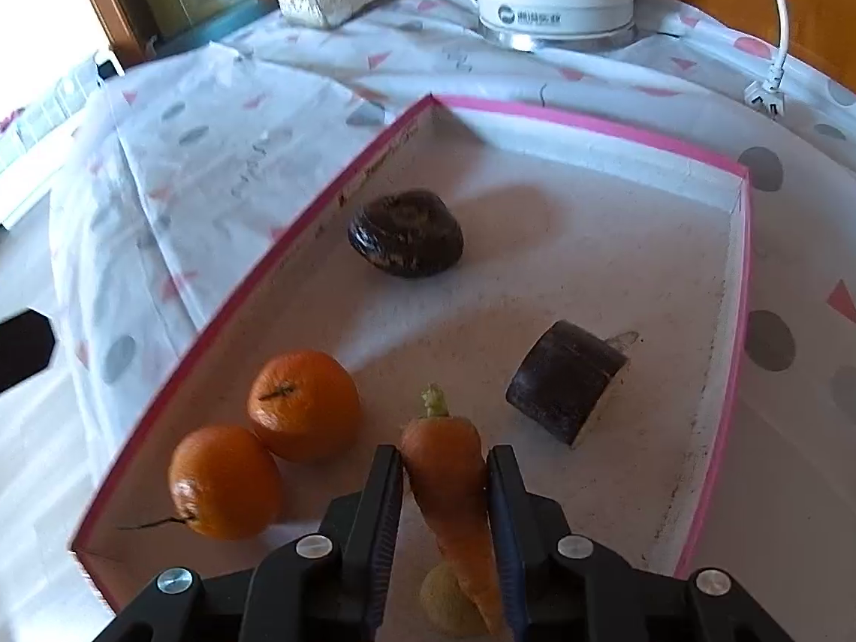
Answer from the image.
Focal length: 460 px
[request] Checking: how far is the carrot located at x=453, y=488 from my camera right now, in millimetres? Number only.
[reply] 109
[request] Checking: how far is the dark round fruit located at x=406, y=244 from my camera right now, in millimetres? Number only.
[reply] 183
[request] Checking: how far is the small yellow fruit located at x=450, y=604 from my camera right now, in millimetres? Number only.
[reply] 114
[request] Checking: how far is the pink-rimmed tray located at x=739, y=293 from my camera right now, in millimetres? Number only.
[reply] 149
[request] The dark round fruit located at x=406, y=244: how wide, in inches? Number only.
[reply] 1.8
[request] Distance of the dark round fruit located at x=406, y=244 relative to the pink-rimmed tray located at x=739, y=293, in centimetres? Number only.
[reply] 13.3
